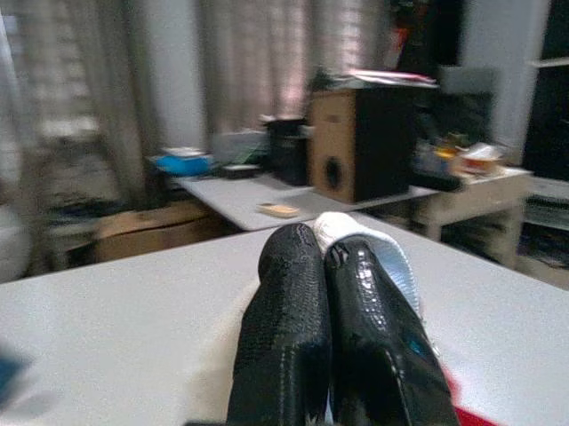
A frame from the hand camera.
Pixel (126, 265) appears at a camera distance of 31 in.
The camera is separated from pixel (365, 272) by 3 in.
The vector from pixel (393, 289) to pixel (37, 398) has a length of 20 in.
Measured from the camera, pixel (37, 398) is 17 in away.
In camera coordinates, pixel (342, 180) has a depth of 43 in.
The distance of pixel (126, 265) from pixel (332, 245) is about 32 in.
